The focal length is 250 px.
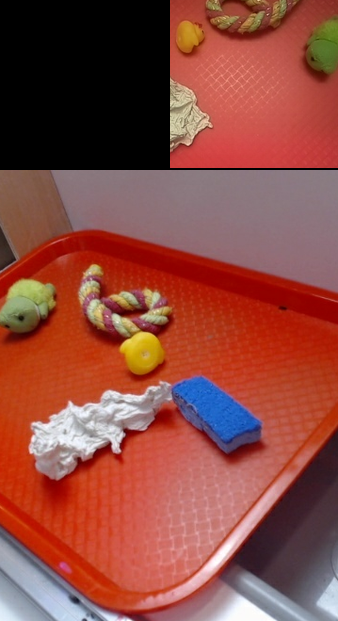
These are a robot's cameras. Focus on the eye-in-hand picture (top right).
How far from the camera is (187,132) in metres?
0.262

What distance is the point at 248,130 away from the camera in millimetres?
281

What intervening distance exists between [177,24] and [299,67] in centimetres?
15.2

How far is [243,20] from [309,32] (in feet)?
0.273

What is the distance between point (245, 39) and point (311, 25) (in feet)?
0.266

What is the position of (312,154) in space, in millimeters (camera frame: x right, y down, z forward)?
(67, 79, 284)

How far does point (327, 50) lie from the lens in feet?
0.927

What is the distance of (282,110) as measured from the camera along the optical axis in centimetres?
29.1

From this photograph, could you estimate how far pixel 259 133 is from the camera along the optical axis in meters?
0.282

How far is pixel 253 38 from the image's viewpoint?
0.307m

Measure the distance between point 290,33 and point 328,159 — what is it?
153 millimetres

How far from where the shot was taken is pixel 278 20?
299 mm

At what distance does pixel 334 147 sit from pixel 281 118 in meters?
0.069

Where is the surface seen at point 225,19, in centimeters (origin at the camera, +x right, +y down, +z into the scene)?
(-3.2, -7.2, 29.1)

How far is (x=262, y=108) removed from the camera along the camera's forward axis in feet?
0.947

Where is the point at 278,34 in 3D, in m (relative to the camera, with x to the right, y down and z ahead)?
(0.029, -0.058, 0.313)

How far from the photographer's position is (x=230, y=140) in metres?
0.276

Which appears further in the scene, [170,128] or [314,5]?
[314,5]

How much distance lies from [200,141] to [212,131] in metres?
0.017
